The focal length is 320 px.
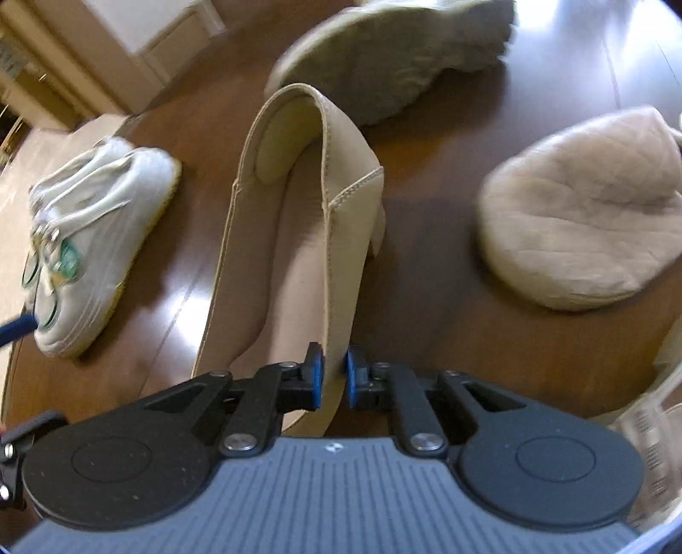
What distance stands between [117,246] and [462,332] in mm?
265

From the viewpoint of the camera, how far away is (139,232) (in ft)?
0.755

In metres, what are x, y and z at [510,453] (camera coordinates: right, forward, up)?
(0.034, 0.052, -0.035)

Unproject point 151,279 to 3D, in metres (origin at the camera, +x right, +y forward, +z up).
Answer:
(-0.153, 0.220, 0.003)

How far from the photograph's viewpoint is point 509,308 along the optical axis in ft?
0.491

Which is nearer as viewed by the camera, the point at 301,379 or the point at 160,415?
the point at 160,415

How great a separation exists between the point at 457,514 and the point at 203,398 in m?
0.064

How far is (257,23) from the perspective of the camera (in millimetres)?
363

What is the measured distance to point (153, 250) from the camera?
230 millimetres

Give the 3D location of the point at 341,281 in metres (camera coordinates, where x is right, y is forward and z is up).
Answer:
(-0.001, 0.109, 0.000)

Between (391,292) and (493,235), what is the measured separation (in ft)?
0.216

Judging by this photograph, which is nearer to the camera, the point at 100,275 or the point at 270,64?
the point at 100,275

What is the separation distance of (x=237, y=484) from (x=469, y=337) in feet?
0.436

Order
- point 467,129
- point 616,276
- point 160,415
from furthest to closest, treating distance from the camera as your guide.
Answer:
1. point 467,129
2. point 616,276
3. point 160,415

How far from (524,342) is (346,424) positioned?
10.0 centimetres

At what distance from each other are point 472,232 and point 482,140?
7.5cm

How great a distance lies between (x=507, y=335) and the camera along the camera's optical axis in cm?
14.5

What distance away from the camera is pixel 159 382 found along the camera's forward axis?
18.8 centimetres

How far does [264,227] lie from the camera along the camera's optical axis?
15.7 centimetres

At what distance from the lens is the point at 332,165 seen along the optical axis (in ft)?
0.326

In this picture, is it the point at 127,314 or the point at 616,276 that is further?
the point at 127,314

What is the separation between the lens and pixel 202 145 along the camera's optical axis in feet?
0.858

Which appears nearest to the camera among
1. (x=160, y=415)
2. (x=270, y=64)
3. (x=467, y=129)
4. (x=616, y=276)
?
(x=160, y=415)
